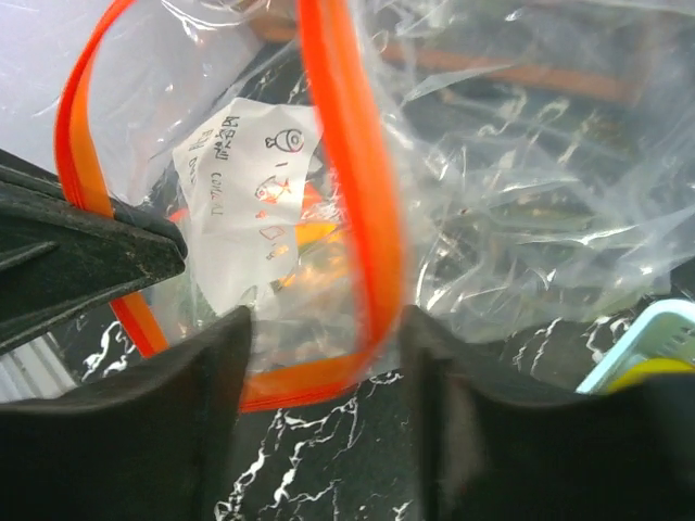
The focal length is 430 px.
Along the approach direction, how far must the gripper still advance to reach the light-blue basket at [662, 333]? 4.8 centimetres
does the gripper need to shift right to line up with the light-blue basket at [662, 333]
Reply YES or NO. YES
